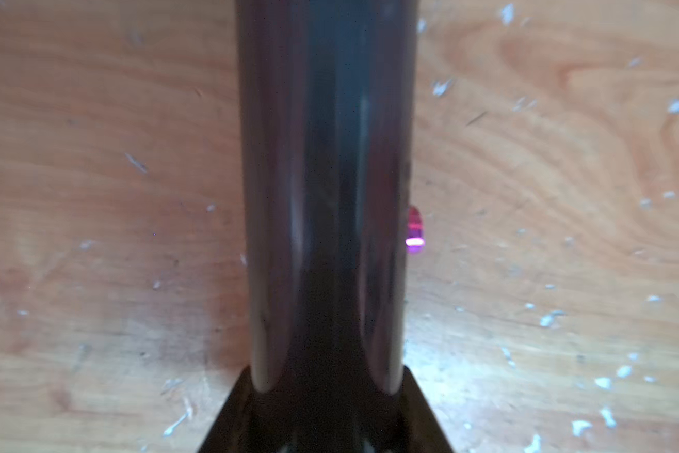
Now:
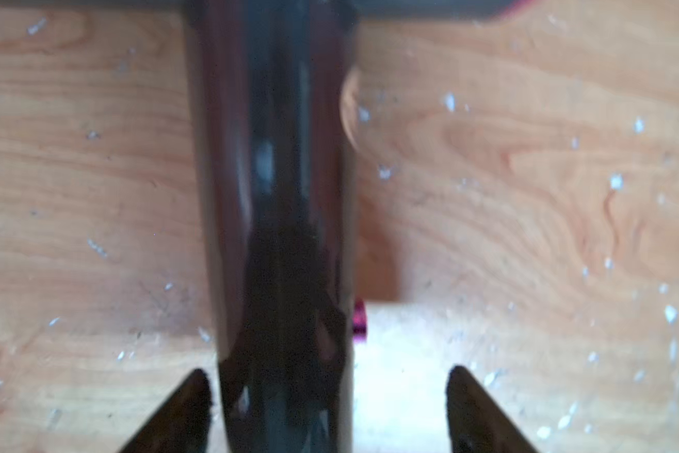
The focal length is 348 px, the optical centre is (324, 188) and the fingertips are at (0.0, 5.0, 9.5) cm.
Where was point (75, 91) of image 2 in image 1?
out of view
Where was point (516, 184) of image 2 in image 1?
[573, 104]
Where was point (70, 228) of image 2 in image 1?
[108, 140]
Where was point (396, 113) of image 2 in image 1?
[451, 24]
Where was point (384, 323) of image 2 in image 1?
[437, 254]
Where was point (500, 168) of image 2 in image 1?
[557, 87]
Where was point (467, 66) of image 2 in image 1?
out of view
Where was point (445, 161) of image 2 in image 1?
[501, 78]
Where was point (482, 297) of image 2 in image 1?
[539, 229]
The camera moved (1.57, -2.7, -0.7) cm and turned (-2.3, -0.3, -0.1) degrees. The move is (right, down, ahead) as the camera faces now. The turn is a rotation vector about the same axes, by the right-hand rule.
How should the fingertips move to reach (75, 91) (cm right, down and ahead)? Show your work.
Match in image 1: out of view, so can't triangulate
Estimated depth ≈ 9.5 cm
Right of the camera ≈ -6.8 cm
Down from the camera ≈ -2.5 cm
Offset = (right, down, depth) - fingertips = (-6.8, -2.5, 9.5) - (0.0, 5.0, 9.5) = (-6.8, -7.5, 0.0) cm
Between the fingers? no
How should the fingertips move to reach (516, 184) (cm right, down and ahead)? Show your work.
Match in image 1: (573, 104)
Lens distortion: small
Without the rotation = (573, 104) rotated by (2.3, 0.3, 0.1) degrees = (579, 89)
Parallax in y = 89 - 184 = -95 px
Pixels from centre = 89 - 188 = -99 px
Depth = (focal length · move down - pixels from centre · move ahead) / parallax = (348 · (-2.7) - (-99) · (-0.7)) / (-95) = (-939.6 - 69.3) / (-95) = -1008.9 / (-95) = 10.6 cm
Right of the camera = (x - centre x) · depth / focal length = (516 - 324) · 10.6 / 348 = 5.8 cm
Down from the camera = (y - centre y) · depth / focal length = (184 - 188) · 10.6 / 348 = -0.1 cm
Offset = (right, down, depth) - fingertips = (5.8, -0.1, 10.6) - (0.0, 5.0, 9.5) = (5.8, -5.1, 1.1) cm
Between the fingers? no
